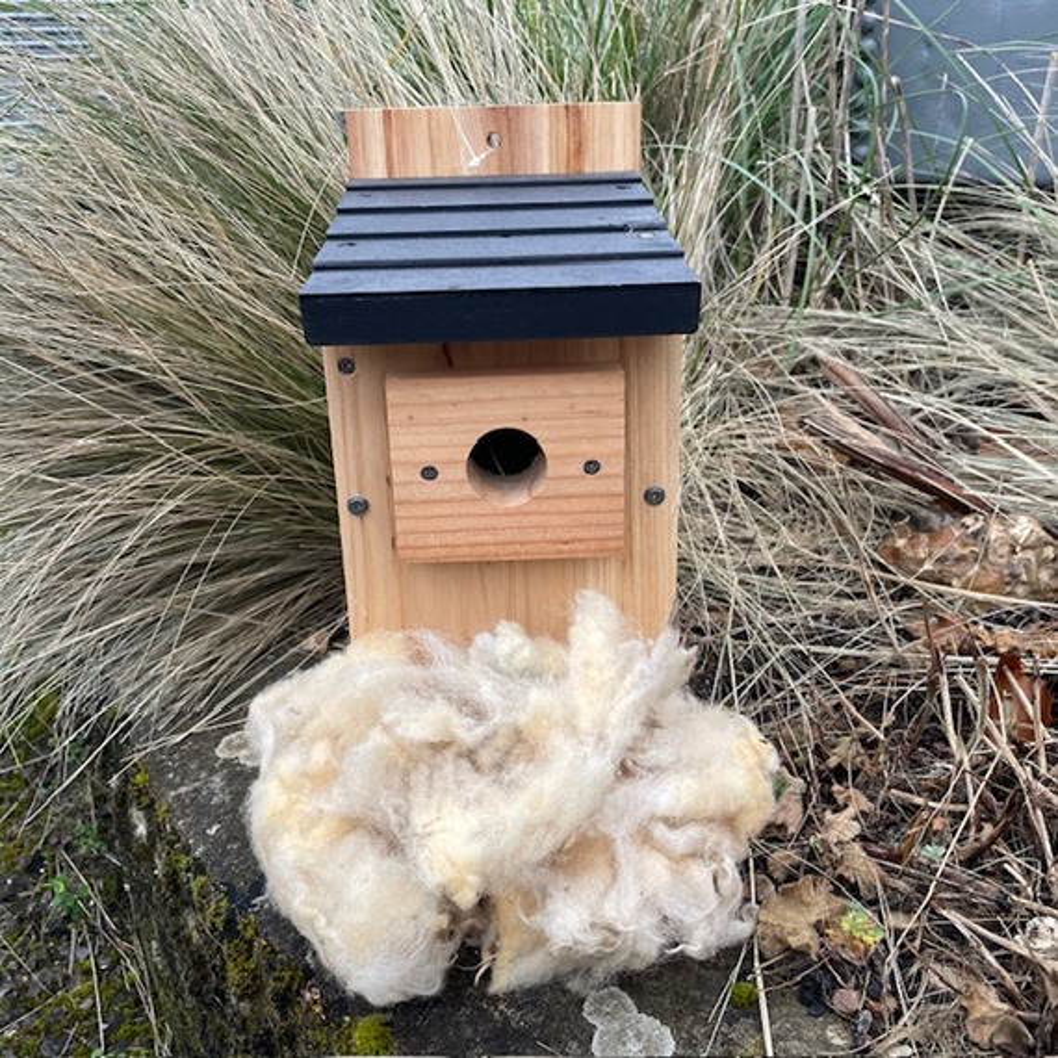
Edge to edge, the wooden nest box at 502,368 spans 16 centimetres.
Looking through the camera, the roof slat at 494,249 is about 75 centimetres away.
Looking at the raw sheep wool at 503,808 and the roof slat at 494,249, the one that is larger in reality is the raw sheep wool.
